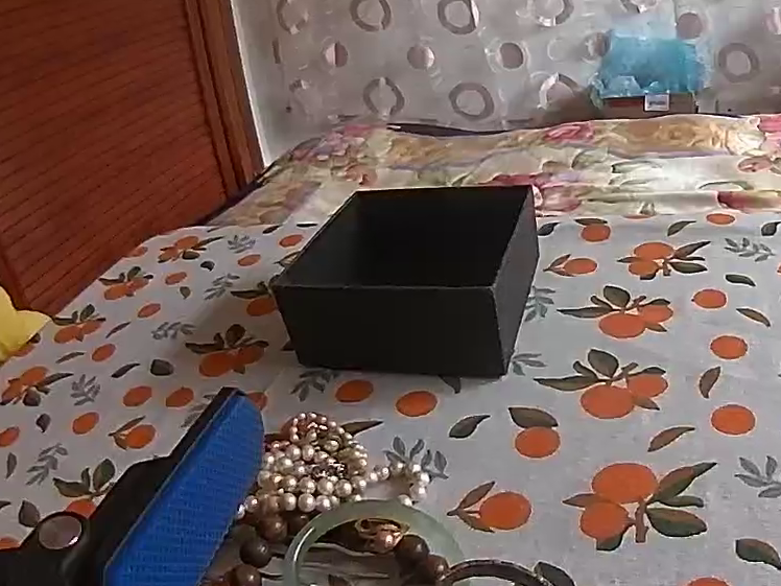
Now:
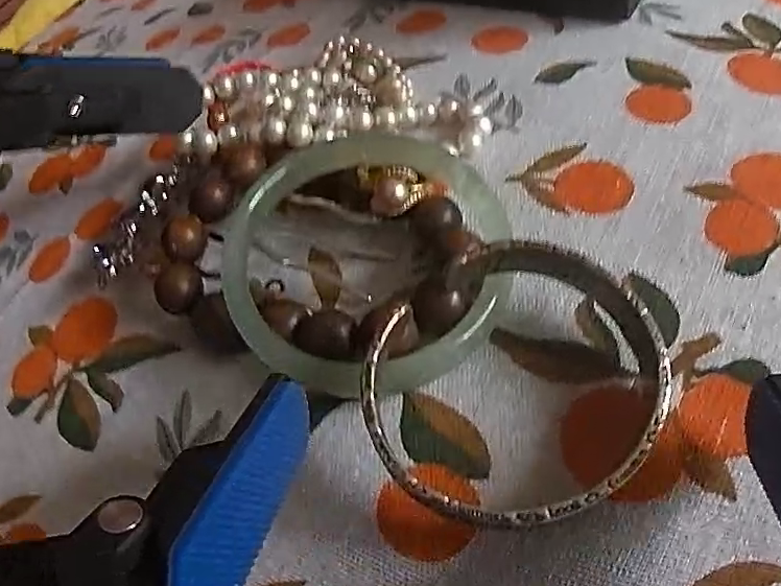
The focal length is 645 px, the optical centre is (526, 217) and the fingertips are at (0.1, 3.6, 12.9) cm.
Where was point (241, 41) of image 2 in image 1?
[210, 404]
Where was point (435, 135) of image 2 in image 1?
[392, 488]
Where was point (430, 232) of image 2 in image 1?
[411, 560]
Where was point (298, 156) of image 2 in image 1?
[314, 521]
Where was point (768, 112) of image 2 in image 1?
[613, 432]
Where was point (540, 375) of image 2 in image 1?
out of view
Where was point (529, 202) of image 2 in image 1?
[466, 528]
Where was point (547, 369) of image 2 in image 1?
out of view
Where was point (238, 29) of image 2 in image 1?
[204, 393]
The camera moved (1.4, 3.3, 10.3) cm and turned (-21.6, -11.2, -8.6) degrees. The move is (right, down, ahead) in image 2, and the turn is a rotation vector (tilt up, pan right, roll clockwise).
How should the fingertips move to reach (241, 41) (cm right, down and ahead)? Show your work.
Same point in image 1: (210, 404)
Lens distortion: too large to triangulate
Depth by eye ≈ 26.7 cm
Right of the camera ≈ -13.0 cm
Down from the camera ≈ -8.1 cm
From the fingertips = (right, down, depth) − fingertips = (-13.0, -8.1, 26.7) − (0.1, 3.6, 12.9) = (-13.1, -11.7, 13.8) cm
Would the fingertips close on that exact spot? no
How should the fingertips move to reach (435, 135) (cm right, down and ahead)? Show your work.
Same point in image 1: (392, 488)
Lens distortion: too large to triangulate
Depth by eye ≈ 19.4 cm
Right of the camera = (x − centre x) × depth / focal length = (435 − 526) × 19.4 / 645 = -2.7 cm
Down from the camera = (y − centre y) × depth / focal length = (135 − 217) × 19.4 / 645 = -2.5 cm
From the fingertips = (right, down, depth) − fingertips = (-2.7, -2.5, 19.4) − (0.1, 3.6, 12.9) = (-2.8, -6.1, 6.5) cm
Would the fingertips close on that exact spot? no
